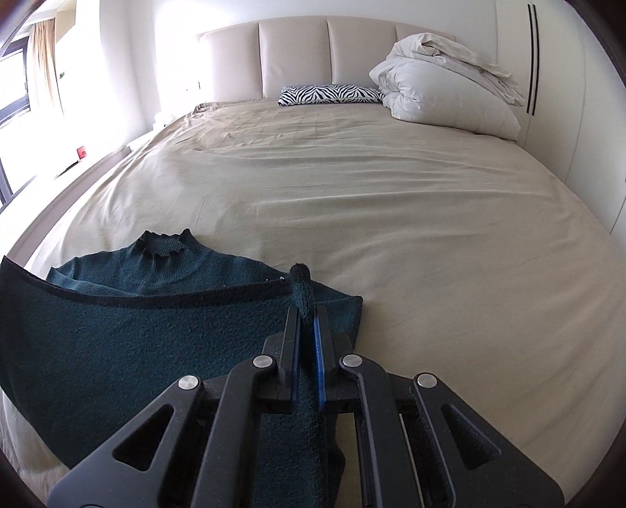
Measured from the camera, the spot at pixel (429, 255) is 28.0 cm away.
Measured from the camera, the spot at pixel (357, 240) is 30.7 cm away.
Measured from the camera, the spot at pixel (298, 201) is 37.2 cm away.
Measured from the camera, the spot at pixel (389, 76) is 80.0 cm away.
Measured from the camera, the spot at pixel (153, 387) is 13.7 cm away.
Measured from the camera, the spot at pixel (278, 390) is 6.2 cm away.
